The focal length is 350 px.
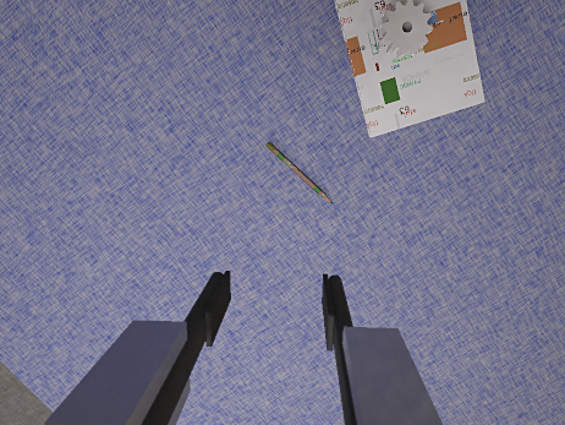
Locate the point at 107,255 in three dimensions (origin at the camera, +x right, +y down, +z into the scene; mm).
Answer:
(-235, 57, 474)

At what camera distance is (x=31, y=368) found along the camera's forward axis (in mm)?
516

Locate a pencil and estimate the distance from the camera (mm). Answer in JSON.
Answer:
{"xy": [297, 170], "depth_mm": 434}

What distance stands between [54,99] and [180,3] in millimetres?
193

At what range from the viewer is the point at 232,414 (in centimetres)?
52.4

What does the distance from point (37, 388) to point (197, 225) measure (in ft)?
1.154

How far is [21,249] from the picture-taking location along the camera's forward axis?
47.6cm

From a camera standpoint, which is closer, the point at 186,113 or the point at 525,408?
the point at 186,113

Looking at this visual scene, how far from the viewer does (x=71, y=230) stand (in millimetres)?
468

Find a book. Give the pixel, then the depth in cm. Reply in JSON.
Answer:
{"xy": [417, 75], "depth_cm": 40.1}

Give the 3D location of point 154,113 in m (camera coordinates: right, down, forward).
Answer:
(-0.157, -0.122, 0.431)

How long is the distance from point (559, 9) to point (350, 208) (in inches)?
13.00

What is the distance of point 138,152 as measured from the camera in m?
0.442

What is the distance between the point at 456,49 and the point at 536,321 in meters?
0.381

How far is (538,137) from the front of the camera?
0.422 metres

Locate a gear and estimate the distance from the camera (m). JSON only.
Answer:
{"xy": [412, 26], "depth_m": 0.373}

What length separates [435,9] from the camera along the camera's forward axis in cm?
38.5

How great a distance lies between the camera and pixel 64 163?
448 millimetres
